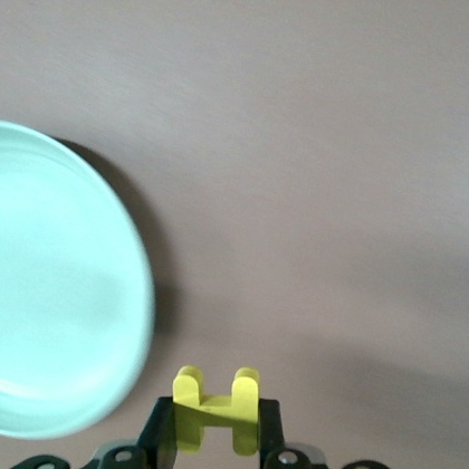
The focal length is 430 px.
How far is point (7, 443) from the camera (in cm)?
31.9
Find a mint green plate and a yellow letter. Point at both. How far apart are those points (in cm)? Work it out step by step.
Mint green plate: pixel (6, 274), depth ≈ 28.7 cm
Yellow letter: pixel (214, 405), depth ≈ 14.9 cm
Gap in the image plane ≈ 15.5 cm
Depth gap = 28.7 - 14.9 = 13.8 cm
Straight-line distance = sqrt(gap in the image plane^2 + depth gap^2) = sqrt(15.5^2 + 13.8^2) = 20.8 cm
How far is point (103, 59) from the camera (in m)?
0.25
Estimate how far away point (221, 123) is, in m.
0.25
